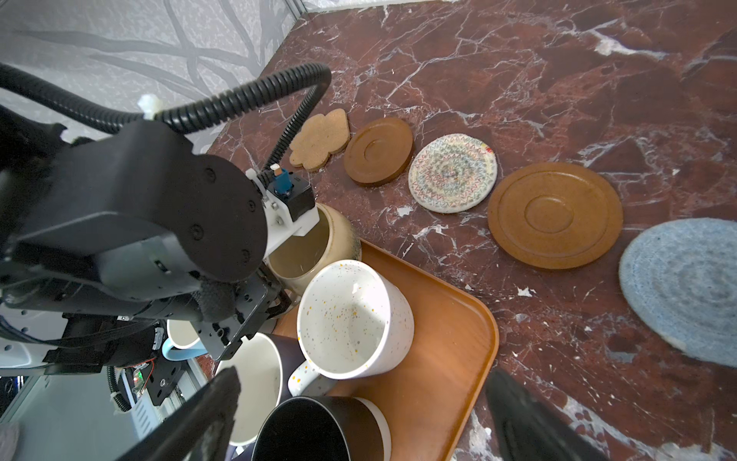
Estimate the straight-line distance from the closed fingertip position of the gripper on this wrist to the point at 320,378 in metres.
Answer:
0.160

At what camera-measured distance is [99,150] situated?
98 millimetres

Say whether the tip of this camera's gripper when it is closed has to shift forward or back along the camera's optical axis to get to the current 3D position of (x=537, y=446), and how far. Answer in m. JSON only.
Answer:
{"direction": "back", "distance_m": 0.026}

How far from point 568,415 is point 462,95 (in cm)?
35.7

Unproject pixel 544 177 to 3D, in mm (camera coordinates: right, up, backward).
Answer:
(196, 53, -273)

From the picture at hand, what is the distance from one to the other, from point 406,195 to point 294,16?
68.3cm

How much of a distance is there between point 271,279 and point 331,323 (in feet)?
0.297

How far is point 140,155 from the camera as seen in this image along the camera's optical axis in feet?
0.304

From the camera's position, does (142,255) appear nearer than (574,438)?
No

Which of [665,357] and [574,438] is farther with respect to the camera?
[665,357]

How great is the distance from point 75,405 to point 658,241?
89.1 centimetres

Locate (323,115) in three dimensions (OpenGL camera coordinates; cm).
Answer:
(-6.6, 20.2, -48.1)

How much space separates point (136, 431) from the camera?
0.399m

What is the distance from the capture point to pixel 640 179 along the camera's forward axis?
0.802 ft

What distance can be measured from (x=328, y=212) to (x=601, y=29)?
1.283 ft

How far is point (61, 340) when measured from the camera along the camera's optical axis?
1.036 feet

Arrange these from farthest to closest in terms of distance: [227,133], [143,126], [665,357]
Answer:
1. [227,133]
2. [665,357]
3. [143,126]

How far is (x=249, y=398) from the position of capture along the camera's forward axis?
280 millimetres

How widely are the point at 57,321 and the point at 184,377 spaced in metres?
0.169

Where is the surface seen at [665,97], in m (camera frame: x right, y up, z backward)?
(0.307, 0.126, -0.259)

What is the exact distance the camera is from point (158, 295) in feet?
0.387

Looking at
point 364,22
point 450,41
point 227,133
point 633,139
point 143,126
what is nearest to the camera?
point 143,126

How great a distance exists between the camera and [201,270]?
0.340ft

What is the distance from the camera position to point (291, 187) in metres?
0.227

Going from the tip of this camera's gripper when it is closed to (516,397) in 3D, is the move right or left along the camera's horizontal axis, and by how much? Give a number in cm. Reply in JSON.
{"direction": "right", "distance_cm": 4.8}

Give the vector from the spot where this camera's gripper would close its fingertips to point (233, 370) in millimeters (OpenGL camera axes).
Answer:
(-43, 5, 3)

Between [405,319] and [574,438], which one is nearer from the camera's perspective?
[574,438]
